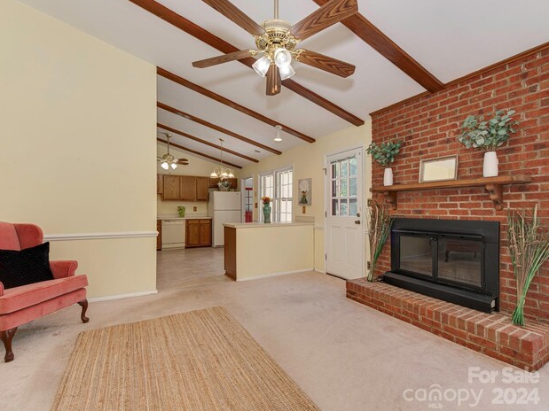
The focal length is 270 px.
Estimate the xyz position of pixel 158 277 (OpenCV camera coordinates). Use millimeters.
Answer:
(-1967, 1223, 4576)

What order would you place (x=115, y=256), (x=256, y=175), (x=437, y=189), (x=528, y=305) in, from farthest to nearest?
(x=256, y=175) → (x=115, y=256) → (x=437, y=189) → (x=528, y=305)

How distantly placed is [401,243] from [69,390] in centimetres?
342

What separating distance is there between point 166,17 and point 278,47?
1670 millimetres

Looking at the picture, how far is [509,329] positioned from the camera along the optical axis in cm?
208

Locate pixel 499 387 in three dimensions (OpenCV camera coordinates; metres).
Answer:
(1.49, 1.20, 1.77)

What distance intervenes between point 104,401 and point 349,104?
3.92 m

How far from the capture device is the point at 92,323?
2.77m

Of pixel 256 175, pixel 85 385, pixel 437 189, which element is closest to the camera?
pixel 85 385

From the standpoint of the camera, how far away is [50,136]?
3268 mm

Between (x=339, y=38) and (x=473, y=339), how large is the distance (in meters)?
2.92

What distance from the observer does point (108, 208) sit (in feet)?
11.7

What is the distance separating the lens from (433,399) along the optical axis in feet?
5.47

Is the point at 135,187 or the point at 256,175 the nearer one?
the point at 135,187

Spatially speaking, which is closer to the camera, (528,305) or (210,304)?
(528,305)

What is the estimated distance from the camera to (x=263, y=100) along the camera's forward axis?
4041 mm

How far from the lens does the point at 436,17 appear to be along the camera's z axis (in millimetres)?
2178

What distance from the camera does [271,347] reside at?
2289 mm

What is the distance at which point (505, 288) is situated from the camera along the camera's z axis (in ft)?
8.01

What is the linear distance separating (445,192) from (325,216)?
83.5 inches

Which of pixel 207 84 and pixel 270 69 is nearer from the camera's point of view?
pixel 270 69

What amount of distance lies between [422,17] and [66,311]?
4614 millimetres

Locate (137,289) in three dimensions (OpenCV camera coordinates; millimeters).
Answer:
(-1873, 1141, 3683)
